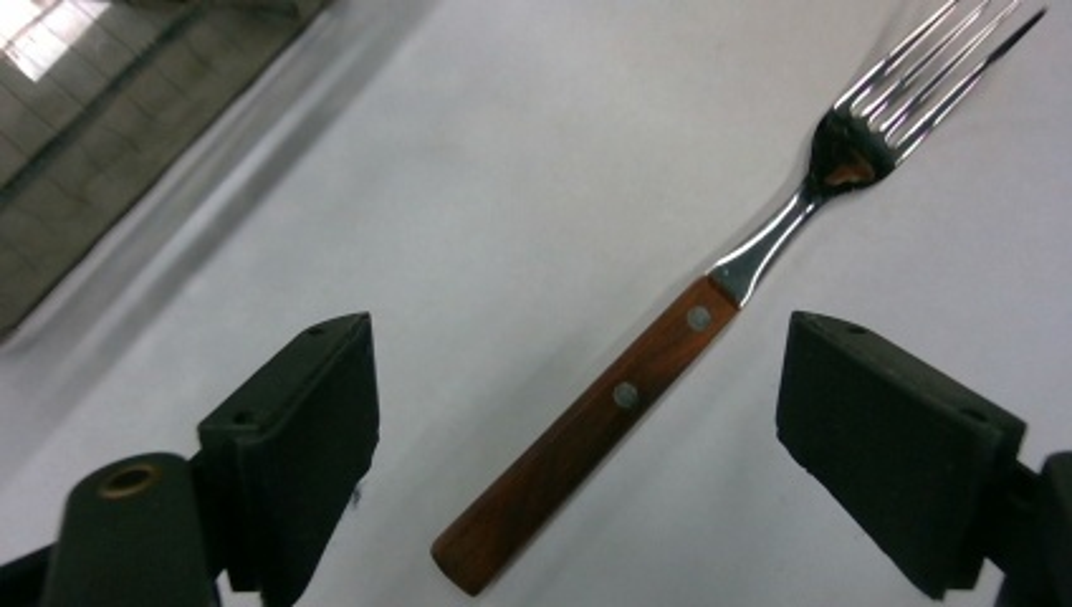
Width across the brown wooden riveted handle @ [494, 529], please. Answer in millimetres. Format: JSON
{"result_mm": 15}
Tell me how long the brown wooden riveted handle @ [494, 529] is, end to end. Answer in millimetres. Format: JSON
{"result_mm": 97}
which one closer to camera, the brown wooden riveted handle @ [494, 529] or the fork @ [876, 125]? Format: JSON
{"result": "brown wooden riveted handle"}
Measure how far the fork @ [876, 125] and the brown wooden riveted handle @ [494, 529] are from each other. Answer in millimetres. Format: JSON
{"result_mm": 152}
